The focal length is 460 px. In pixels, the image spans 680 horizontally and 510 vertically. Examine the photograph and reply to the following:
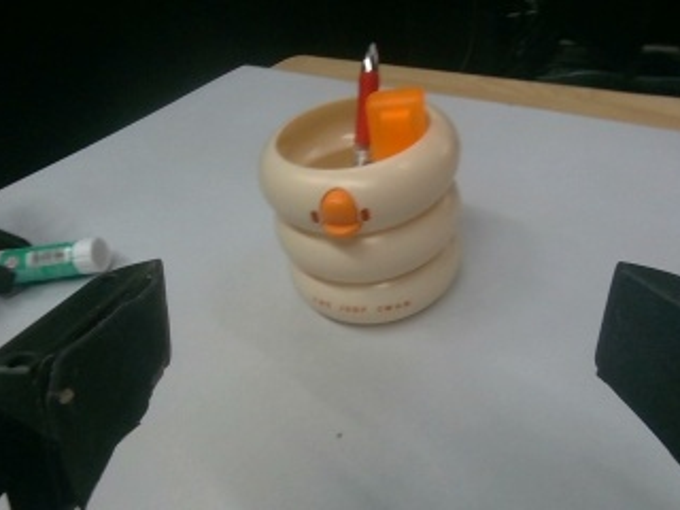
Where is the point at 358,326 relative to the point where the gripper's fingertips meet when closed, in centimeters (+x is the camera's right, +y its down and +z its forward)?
(0.2, 3.4, 15.0)

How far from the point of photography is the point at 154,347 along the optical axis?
0.264 feet

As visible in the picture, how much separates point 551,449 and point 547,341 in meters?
0.057

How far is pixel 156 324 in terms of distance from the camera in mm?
81

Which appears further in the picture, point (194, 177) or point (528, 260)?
point (194, 177)

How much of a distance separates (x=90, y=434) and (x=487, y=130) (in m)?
0.396

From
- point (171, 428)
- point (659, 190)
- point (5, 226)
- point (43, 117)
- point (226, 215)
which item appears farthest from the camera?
point (43, 117)

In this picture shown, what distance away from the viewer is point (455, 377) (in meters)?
0.228

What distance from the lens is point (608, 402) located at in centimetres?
20.5

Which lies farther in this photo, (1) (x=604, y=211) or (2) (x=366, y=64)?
(1) (x=604, y=211)

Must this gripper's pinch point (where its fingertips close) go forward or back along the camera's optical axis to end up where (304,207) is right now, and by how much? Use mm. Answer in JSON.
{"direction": "forward", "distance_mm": 94}

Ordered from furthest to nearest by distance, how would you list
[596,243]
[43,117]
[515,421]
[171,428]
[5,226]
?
[43,117] → [5,226] → [596,243] → [171,428] → [515,421]

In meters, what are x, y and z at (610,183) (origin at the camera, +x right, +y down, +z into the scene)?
(0.185, -0.049, 0.317)

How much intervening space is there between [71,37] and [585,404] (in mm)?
819

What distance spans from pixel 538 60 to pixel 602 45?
247mm

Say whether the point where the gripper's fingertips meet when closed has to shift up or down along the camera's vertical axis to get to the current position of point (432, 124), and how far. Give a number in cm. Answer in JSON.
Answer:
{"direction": "up", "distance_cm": 6.8}

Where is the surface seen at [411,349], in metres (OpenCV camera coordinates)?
(0.037, 0.050, 0.245)

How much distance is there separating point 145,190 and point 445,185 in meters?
0.314

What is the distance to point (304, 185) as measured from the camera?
0.205m

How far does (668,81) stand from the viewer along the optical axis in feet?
5.181

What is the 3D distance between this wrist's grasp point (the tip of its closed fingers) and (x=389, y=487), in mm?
124

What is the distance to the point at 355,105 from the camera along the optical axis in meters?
0.263

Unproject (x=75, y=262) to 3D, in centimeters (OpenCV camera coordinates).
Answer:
(-19.2, 0.5, 33.2)

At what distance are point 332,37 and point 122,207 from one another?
1310mm

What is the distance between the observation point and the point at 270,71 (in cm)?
61.4

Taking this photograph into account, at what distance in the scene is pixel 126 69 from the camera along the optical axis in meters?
0.775

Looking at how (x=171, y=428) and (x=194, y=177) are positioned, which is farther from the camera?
(x=194, y=177)
